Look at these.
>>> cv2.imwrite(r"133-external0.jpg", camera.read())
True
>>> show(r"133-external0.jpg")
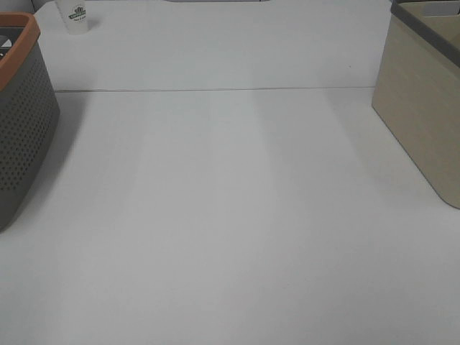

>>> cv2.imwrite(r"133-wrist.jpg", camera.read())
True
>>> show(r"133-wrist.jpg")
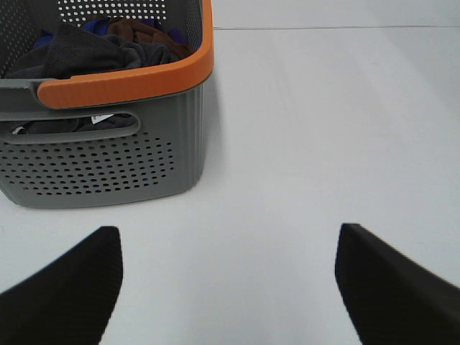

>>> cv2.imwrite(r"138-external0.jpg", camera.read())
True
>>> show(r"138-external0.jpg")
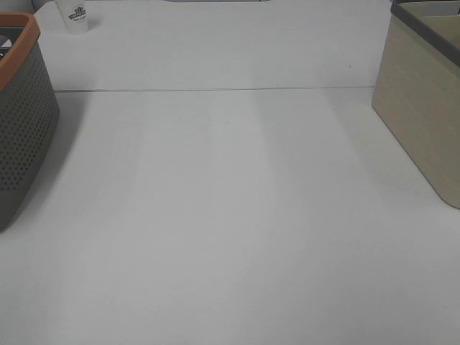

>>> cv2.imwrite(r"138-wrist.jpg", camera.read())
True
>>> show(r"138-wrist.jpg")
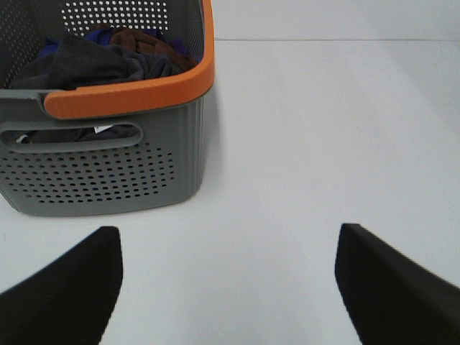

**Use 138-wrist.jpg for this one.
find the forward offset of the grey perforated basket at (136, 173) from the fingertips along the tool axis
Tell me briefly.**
Approximately 24.5 cm.

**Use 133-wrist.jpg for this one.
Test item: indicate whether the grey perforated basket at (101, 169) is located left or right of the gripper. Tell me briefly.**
The answer is left.

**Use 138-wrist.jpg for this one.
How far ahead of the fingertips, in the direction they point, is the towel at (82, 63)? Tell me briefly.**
32.3 cm in the pointing direction.

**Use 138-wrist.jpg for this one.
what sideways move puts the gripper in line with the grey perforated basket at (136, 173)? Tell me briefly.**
Maybe 9.5 cm left.

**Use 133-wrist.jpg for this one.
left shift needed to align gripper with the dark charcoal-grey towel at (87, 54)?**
Yes

